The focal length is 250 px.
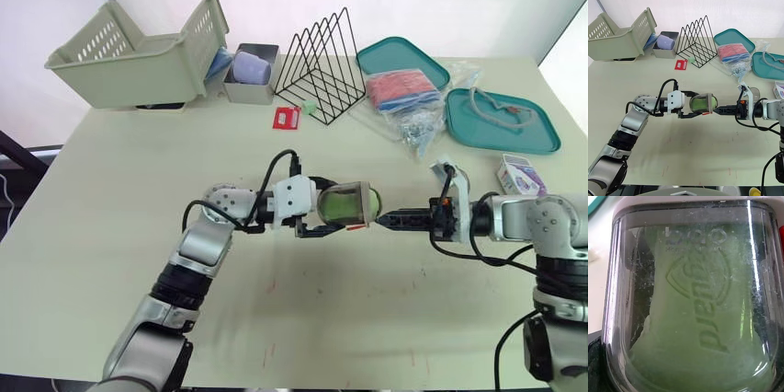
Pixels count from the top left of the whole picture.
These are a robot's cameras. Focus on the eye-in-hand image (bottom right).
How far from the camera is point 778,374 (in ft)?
0.241

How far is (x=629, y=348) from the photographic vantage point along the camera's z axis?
0.076 meters

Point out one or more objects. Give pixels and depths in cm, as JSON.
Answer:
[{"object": "green soap bar", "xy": [701, 327], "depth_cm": 7.7}]

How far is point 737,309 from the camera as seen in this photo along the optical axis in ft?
0.258

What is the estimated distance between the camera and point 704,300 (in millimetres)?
80

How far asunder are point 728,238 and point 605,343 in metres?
0.054

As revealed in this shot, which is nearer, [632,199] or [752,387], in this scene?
[752,387]

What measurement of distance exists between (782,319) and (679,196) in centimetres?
5.6

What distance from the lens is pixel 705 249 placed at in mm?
85

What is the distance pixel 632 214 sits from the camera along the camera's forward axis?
9.1 centimetres

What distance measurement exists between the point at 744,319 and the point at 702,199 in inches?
1.79

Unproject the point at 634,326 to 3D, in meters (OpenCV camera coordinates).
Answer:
(-0.017, 0.010, 0.079)

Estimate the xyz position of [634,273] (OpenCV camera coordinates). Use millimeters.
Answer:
(-18, -7, 85)

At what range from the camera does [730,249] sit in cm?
8.5

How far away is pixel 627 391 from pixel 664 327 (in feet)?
0.074

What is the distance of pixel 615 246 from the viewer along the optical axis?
0.299ft

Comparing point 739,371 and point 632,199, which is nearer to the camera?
point 739,371
